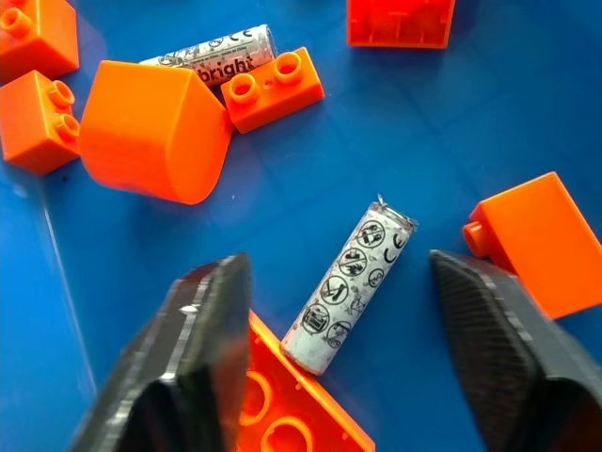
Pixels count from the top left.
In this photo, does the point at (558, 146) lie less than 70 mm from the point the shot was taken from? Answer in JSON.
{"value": false}
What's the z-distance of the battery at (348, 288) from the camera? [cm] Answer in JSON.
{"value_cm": 9.6}
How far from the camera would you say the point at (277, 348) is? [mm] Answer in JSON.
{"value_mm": 97}
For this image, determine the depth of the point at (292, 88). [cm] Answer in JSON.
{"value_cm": 11.7}
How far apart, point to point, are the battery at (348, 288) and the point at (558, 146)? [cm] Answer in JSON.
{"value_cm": 7.1}
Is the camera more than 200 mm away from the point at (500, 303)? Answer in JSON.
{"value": false}
